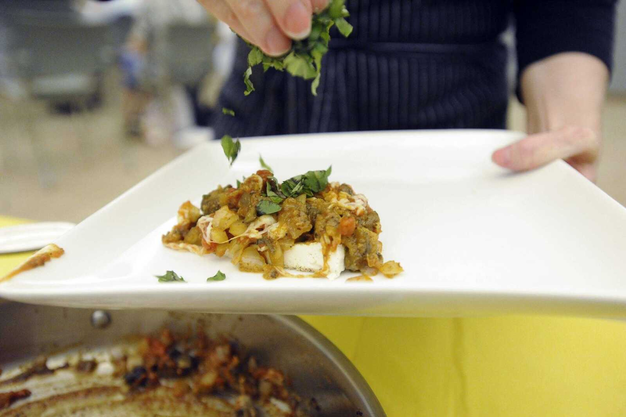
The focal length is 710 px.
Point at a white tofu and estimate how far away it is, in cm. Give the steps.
Position in the image: (314, 258)
Opposite edges: (283, 255), (343, 262)
Apparent size = √((343 - 283)² + (262 - 255)²) = 60 px
True size ≈ 3.2 cm
Distance from the camera = focal length × true size / apparent size = 710 × 3.2 / 60 = 37.9 cm
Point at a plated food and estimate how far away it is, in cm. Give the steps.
Position in the image: (285, 228)
Opposite edges: (178, 218), (379, 233)
Apparent size = √((379 - 178)² + (233 - 218)²) = 202 px
True size ≈ 11.2 cm
Distance from the camera = focal length × true size / apparent size = 710 × 11.2 / 202 = 39.4 cm
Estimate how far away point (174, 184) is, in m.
0.471
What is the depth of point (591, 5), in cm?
54.9
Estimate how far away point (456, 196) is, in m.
0.457
